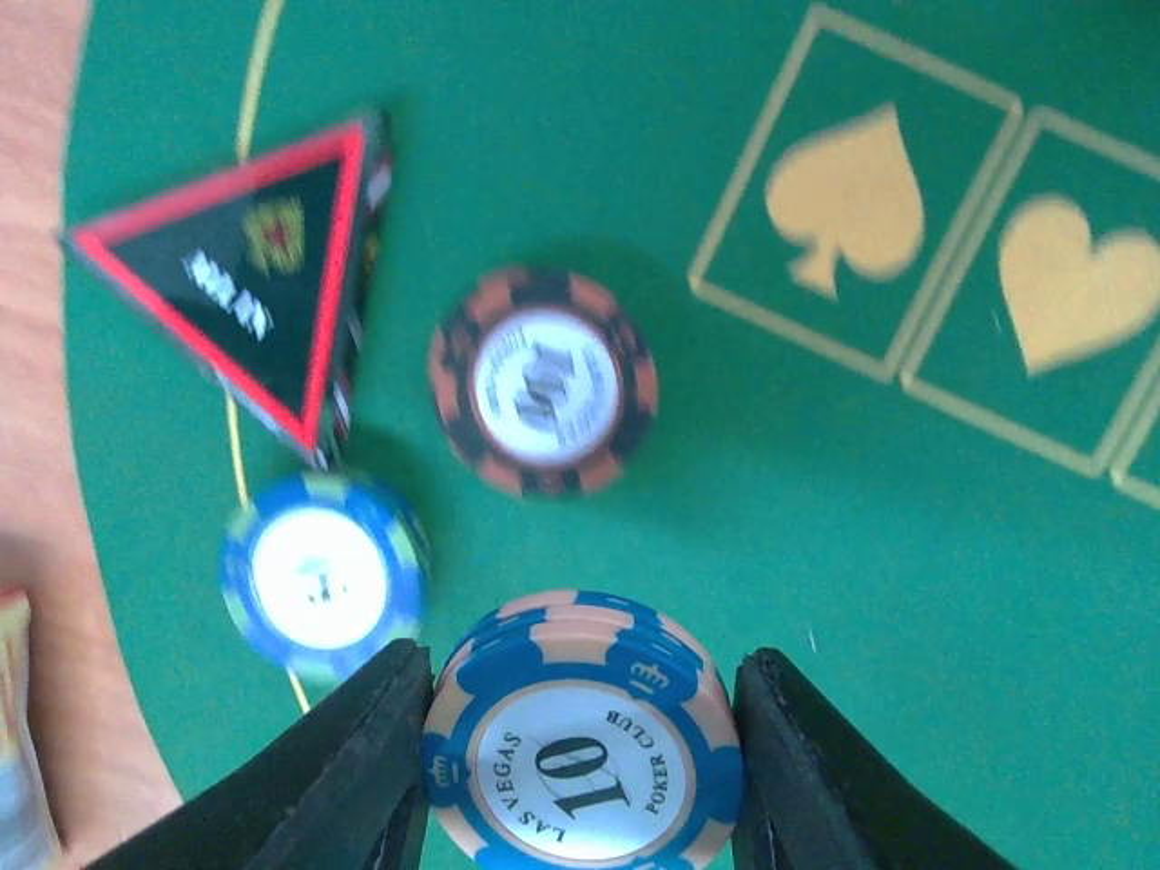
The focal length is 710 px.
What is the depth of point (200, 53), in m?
0.138
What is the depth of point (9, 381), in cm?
15.2
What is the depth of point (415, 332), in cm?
14.2
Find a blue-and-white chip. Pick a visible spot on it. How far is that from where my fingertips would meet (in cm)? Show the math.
Where the fingertips would meet: at (588, 685), depth ~ 9.5 cm
Blue-and-white chip: at (323, 560), depth ~ 13.6 cm
Forward = object depth - fingertip depth = 13.6 - 9.5 = 4.1 cm
Right of the fingertips ~ -5.0 cm
Down from the fingertips ~ -0.9 cm
Distance = sqrt(forward**2 + right**2 + down**2) = sqrt(4.1**2 + (-5.0)**2 + (-0.9)**2) = 6.5 cm
